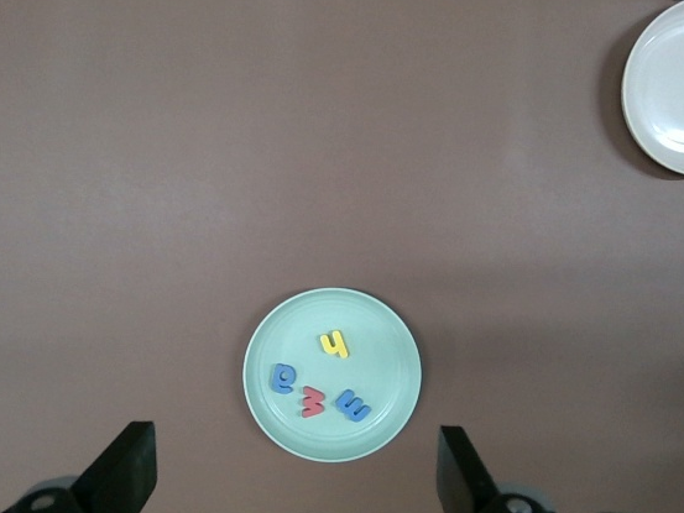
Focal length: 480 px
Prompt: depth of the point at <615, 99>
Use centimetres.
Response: approximately 57.2 cm

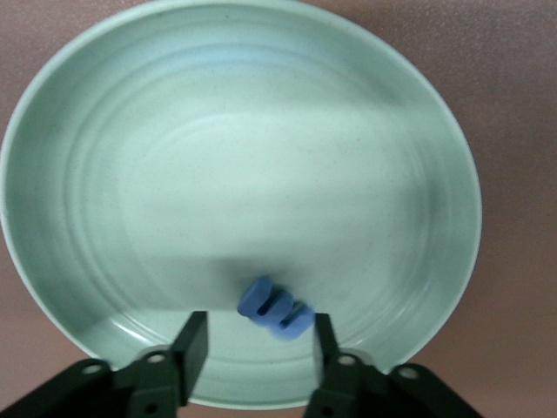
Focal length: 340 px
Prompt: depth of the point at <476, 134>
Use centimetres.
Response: approximately 14.8 cm

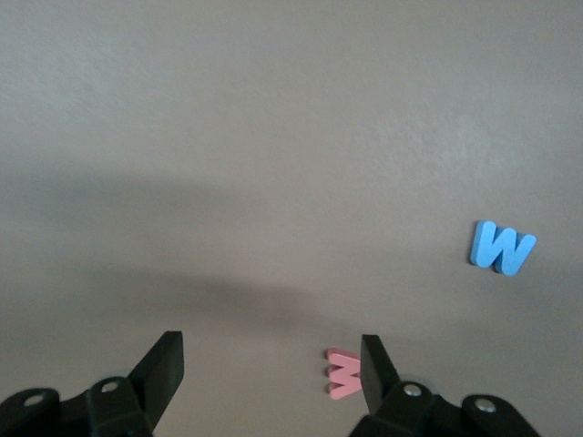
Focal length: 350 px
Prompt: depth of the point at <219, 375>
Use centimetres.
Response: approximately 25.1 cm

